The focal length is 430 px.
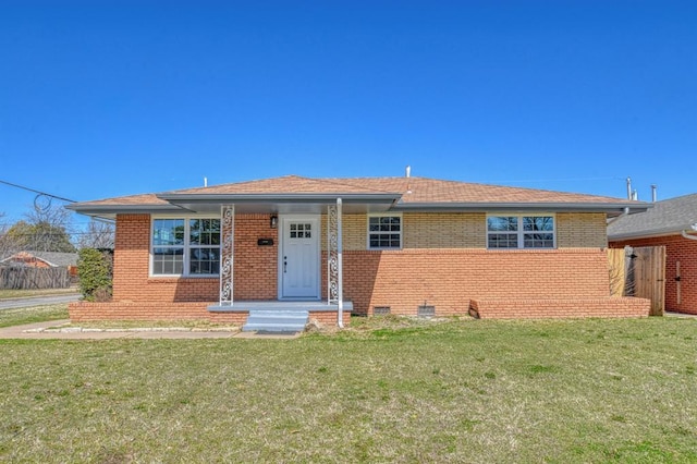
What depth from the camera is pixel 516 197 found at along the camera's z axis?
12188mm

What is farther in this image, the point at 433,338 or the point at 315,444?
the point at 433,338

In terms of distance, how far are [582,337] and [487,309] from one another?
295cm

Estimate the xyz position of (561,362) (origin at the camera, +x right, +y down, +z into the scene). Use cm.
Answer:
(303, 185, 614)

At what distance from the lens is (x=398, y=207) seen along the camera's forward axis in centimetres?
1158

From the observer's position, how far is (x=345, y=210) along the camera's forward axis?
454 inches

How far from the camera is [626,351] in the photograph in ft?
22.6

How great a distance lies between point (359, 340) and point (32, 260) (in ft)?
146

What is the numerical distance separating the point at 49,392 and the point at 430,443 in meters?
4.12

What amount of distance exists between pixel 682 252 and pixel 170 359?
14.0 metres

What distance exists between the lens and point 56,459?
3129mm

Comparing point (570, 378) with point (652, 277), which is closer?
point (570, 378)

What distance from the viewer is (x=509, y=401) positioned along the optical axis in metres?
4.43

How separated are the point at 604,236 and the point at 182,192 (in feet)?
37.2

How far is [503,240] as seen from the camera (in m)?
12.1

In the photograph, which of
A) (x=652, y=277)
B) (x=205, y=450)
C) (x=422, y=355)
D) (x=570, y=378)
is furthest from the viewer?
(x=652, y=277)

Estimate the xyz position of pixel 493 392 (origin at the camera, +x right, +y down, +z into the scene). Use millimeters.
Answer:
(1590, 1757, 4727)

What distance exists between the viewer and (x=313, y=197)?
9750mm

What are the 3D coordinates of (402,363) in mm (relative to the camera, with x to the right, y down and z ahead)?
(761, 1853, 6102)

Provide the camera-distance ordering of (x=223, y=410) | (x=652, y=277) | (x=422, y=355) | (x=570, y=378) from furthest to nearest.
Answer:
(x=652, y=277), (x=422, y=355), (x=570, y=378), (x=223, y=410)

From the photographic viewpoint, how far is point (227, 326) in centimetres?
985

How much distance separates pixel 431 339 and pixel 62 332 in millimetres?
7611
